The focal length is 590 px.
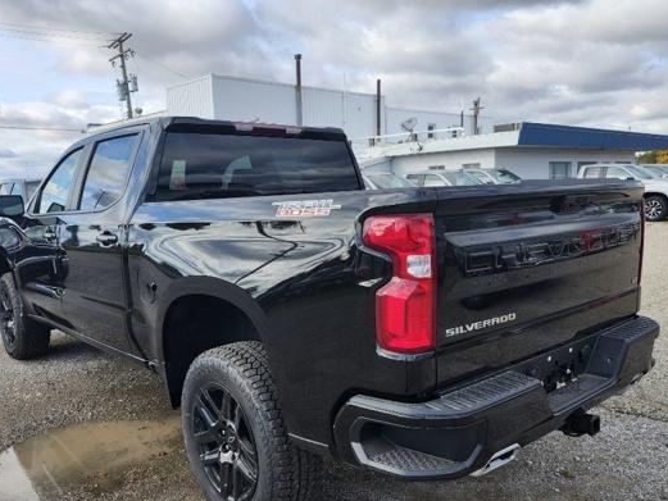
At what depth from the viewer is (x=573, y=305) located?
256cm

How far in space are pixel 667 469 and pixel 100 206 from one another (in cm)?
356

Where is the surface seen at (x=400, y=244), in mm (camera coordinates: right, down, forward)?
(218, -21, 1940)

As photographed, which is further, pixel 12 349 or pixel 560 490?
pixel 12 349

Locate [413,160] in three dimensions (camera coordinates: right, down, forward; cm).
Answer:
(392, -444, 2937)

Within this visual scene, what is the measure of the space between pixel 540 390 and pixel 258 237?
1230 millimetres

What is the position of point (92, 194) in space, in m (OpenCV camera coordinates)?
(-1.58, -0.37, 3.79)

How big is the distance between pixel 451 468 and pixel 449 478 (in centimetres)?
4

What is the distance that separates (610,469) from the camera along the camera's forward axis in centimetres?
318

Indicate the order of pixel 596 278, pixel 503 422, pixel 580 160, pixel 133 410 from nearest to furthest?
pixel 503 422 < pixel 596 278 < pixel 133 410 < pixel 580 160

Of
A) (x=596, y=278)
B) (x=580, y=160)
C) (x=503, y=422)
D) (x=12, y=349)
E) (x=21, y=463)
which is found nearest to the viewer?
(x=503, y=422)

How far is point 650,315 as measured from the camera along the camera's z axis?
6.38 meters

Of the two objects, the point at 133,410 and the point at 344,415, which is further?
the point at 133,410

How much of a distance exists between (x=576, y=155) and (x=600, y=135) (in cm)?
146

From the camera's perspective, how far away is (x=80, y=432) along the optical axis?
375 cm

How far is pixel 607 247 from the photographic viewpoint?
2.70 metres

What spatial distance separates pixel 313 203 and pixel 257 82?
100ft

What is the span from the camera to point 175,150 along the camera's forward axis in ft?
11.0

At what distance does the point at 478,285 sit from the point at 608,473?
69.7 inches

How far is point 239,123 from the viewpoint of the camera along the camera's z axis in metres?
3.63

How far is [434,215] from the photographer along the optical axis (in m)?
1.98

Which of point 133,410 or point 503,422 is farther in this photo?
point 133,410

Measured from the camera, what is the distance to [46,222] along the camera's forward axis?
4.16 m
